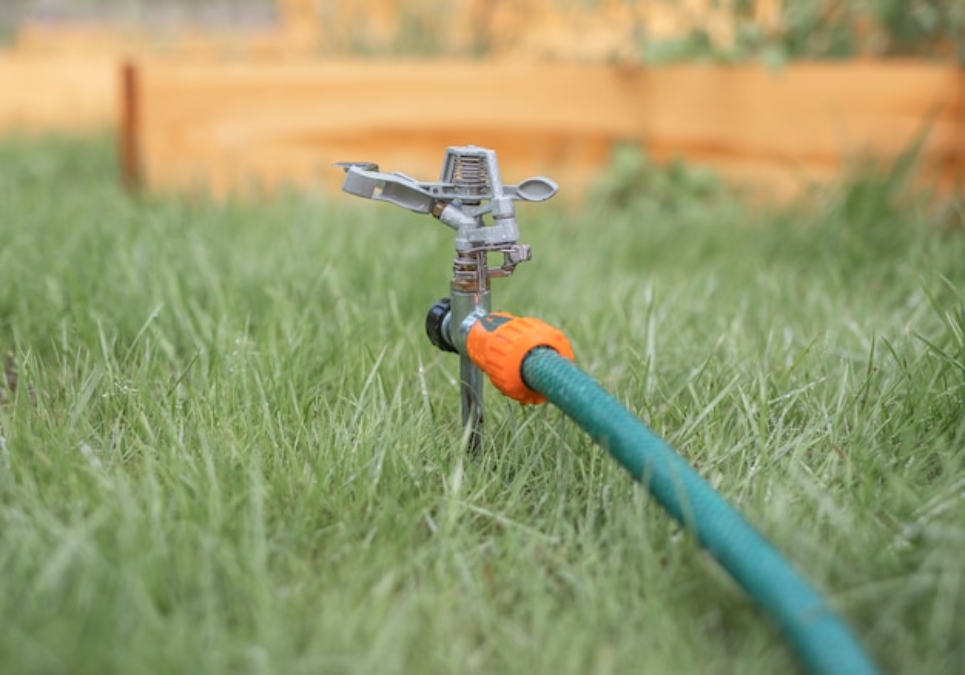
Let me know the depth of the orange hose connector. (Unit: mm) Roughly is fine.
740 mm.
To grasp the orange hose connector, what opening width is needed? (Unit: mm) Roughly is fine.
37 mm.
